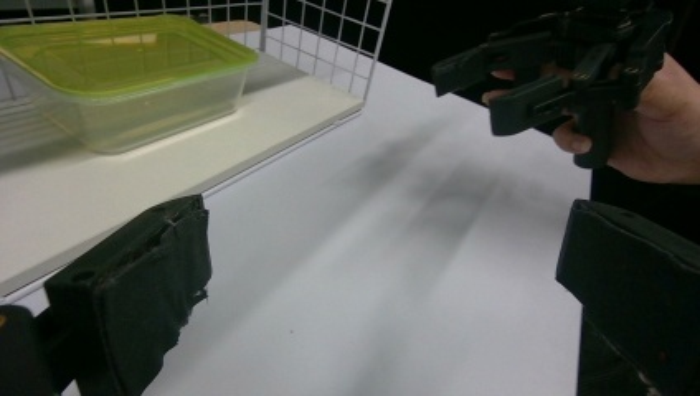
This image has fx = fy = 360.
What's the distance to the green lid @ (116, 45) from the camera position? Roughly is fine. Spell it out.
twenty-nine centimetres
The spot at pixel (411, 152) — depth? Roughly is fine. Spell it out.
thirty-seven centimetres
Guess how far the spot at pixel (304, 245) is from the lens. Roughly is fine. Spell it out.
twenty-four centimetres
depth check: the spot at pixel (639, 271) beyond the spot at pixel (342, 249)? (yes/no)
no
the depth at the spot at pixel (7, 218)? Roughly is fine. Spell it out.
nineteen centimetres
